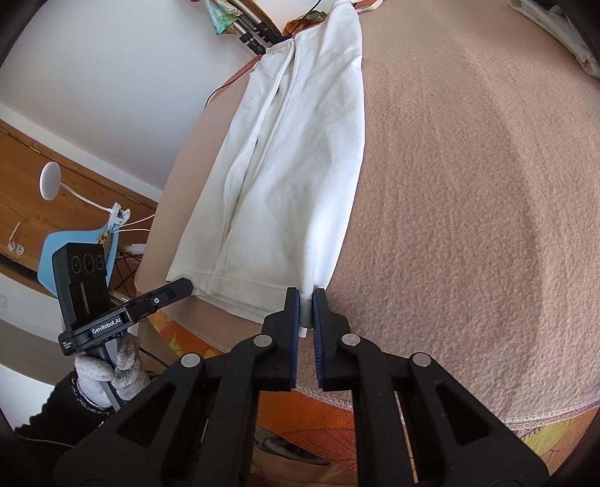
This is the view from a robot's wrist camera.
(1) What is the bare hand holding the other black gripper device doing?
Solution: The hand isn't bare; it wears a grey glove.
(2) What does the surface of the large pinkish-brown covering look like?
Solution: It has a soft, fuzzy, slightly pebbled texture, like fleece.
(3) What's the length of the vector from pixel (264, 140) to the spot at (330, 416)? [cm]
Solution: 23.1 cm
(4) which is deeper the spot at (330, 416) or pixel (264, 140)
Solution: That would be pixel (264, 140).
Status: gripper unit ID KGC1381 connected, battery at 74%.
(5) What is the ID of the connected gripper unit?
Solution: KGC1381
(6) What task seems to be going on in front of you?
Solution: A white piece of fabric or clothing seems to be getting folded or straightened with grippers.
